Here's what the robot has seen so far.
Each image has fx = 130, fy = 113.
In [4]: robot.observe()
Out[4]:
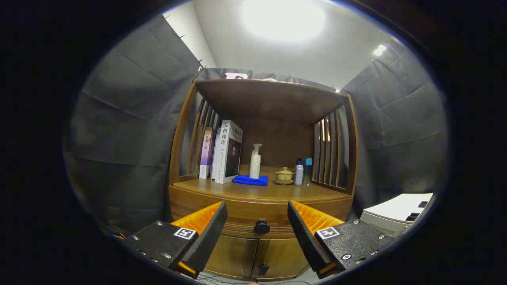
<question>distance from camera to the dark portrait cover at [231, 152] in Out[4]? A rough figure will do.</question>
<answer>20 inches.</answer>
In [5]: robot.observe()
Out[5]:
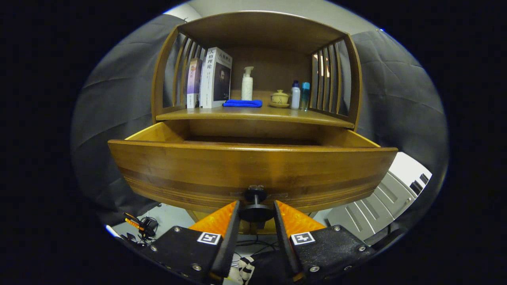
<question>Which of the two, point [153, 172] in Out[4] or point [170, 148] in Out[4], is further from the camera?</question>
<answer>Point [170, 148] in Out[4].</answer>
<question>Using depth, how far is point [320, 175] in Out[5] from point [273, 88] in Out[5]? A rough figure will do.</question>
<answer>22 inches.</answer>
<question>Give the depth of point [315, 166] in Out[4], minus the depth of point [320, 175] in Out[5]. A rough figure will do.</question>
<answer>18 inches.</answer>
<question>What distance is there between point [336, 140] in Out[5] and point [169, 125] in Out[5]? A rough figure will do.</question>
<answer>19 inches.</answer>
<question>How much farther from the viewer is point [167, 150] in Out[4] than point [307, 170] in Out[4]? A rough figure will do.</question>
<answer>12 inches.</answer>
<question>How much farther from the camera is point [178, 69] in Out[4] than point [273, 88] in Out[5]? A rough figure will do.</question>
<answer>13 inches.</answer>
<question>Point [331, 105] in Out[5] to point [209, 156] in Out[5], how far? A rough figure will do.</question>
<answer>18 inches.</answer>
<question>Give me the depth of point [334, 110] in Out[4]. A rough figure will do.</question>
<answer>18 inches.</answer>
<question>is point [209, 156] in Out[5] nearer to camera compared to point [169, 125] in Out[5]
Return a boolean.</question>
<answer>True</answer>
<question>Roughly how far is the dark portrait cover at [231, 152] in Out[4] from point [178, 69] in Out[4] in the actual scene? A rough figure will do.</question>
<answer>47 inches.</answer>
